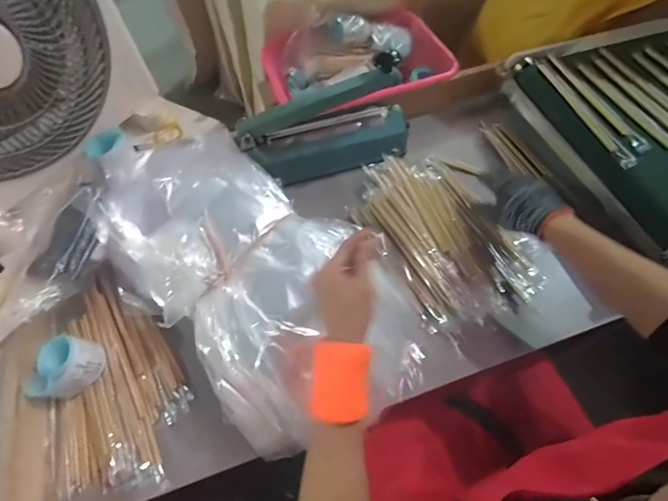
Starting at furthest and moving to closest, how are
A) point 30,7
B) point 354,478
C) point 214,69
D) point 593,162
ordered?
point 214,69 → point 593,162 → point 30,7 → point 354,478

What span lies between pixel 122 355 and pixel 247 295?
0.688ft

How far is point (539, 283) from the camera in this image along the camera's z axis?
560mm

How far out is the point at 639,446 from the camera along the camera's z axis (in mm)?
253

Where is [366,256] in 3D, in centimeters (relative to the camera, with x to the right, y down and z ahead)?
(3.5, 0.7, 40.1)

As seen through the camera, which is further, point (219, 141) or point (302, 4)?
point (302, 4)

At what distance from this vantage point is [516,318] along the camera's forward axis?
537mm

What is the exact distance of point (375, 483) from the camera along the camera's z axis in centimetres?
47.2

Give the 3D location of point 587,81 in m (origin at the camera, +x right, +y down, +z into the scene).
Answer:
(0.422, -0.281, 0.621)

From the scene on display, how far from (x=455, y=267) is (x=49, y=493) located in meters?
0.599

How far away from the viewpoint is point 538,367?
55.6 cm

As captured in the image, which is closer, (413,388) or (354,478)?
(354,478)

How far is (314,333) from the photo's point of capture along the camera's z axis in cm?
45.7

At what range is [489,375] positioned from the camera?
565 mm

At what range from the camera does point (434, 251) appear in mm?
554

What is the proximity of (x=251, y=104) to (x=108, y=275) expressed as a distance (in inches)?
34.50

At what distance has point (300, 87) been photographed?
79.1 cm

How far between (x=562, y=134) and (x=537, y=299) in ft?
0.941

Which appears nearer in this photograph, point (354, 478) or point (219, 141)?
point (354, 478)

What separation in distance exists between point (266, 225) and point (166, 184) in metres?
0.158

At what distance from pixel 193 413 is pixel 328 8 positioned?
735mm

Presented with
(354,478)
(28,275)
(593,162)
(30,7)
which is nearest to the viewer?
(354,478)

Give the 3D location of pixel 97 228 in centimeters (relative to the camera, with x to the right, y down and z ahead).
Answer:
(-34.5, -3.2, 54.3)
